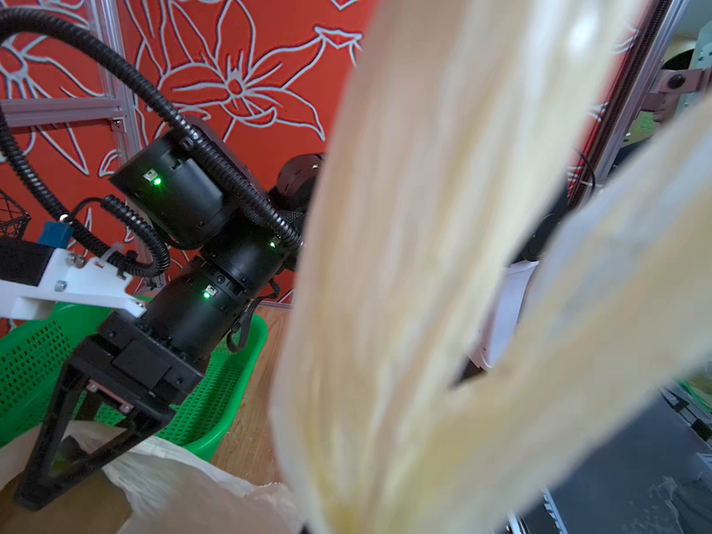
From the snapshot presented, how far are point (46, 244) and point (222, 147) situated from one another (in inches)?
5.02

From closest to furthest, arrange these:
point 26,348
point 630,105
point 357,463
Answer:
point 357,463 < point 26,348 < point 630,105

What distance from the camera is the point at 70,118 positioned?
514 mm

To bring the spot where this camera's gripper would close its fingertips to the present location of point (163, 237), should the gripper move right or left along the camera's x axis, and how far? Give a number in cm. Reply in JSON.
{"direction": "left", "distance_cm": 12.4}

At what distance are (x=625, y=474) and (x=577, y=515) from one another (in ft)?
0.457

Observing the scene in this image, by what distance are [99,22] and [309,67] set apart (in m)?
0.395

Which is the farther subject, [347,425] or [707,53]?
[707,53]

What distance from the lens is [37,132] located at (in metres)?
0.484

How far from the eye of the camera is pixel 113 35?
0.570m

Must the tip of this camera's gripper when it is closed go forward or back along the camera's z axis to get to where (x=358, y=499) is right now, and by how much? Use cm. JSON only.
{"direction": "back", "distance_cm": 3.9}

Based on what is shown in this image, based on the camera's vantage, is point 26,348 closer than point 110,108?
Yes

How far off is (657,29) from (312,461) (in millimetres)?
863

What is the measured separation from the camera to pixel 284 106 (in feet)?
2.038

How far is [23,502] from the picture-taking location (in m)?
0.194

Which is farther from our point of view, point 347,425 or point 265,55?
point 265,55

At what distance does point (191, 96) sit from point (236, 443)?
2.066ft

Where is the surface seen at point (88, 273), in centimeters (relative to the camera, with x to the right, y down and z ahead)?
(-17.3, 0.4, 19.5)

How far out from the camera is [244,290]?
0.692 ft

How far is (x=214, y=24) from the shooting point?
563 mm

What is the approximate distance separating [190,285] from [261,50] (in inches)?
22.31

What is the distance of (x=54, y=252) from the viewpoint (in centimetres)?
18.8

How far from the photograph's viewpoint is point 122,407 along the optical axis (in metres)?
0.180

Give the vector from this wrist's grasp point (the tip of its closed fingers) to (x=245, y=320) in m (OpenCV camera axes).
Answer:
(-0.087, -0.009, 0.138)

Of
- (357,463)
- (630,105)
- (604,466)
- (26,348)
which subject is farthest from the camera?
(630,105)

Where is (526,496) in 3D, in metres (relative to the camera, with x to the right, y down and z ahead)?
(0.038, 0.048, 0.068)

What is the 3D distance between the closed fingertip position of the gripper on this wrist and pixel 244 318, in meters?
0.159

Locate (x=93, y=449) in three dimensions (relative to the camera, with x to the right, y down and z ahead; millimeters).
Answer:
(-178, 115, 207)
